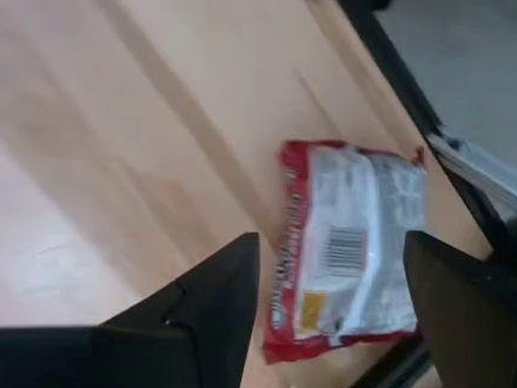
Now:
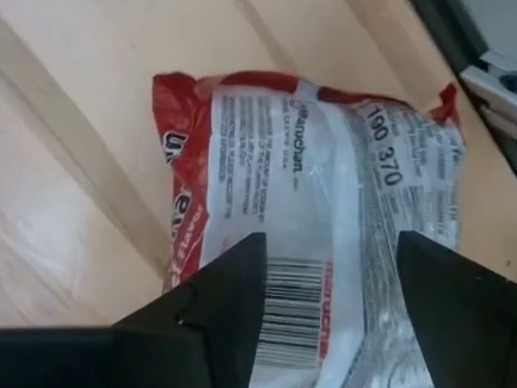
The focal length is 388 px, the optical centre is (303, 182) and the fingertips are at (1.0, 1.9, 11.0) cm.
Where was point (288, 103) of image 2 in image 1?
[343, 155]
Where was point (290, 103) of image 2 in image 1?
[344, 155]
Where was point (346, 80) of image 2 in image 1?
[364, 138]
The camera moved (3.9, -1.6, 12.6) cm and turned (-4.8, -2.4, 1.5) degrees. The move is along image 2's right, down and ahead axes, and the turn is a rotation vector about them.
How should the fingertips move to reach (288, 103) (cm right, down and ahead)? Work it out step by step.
Same point in image 1: (343, 155)
Lens distortion: small
Without the rotation = (343, 155) rotated by (4.8, 2.4, -1.5) degrees = (359, 121)
Parallax in x = 359 - 288 = 71 px
Pixels from centre = 359 - 303 = 56 px
Depth = (focal length * move right - pixels from centre * move ahead) / parallax = (388 * 3.9 - 56 * 12.6) / 71 = (1513.2 - 705.6) / 71 = 807.6 / 71 = 11.4 cm
Right of the camera = (x - centre x) * depth / focal length = (288 - 303) * 11.4 / 388 = -0.4 cm
Down from the camera = (y - centre y) * depth / focal length = (103 - 182) * 11.4 / 388 = -2.3 cm
Offset = (right, down, depth) - fingertips = (-0.4, -2.3, 11.4) - (1.0, 1.9, 11.0) = (-1.4, -4.2, 0.4) cm
Would closing now pinch that exact spot? no
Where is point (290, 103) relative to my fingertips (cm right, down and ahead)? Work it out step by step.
Same point in image 1: (344, 155)
Lens distortion: small
Without the rotation = (344, 155) rotated by (4.8, 2.4, -1.5) degrees = (360, 121)
Parallax in x = 360 - 290 = 70 px
Pixels from centre = 360 - 303 = 57 px
Depth = (focal length * move right - pixels from centre * move ahead) / parallax = (388 * 3.9 - 57 * 12.6) / 70 = (1513.2 - 718.2) / 70 = 795 / 70 = 11.4 cm
Right of the camera = (x - centre x) * depth / focal length = (290 - 303) * 11.4 / 388 = -0.4 cm
Down from the camera = (y - centre y) * depth / focal length = (103 - 182) * 11.4 / 388 = -2.3 cm
Offset = (right, down, depth) - fingertips = (-0.4, -2.3, 11.4) - (1.0, 1.9, 11.0) = (-1.4, -4.2, 0.4) cm
Would closing now pinch that exact spot? no
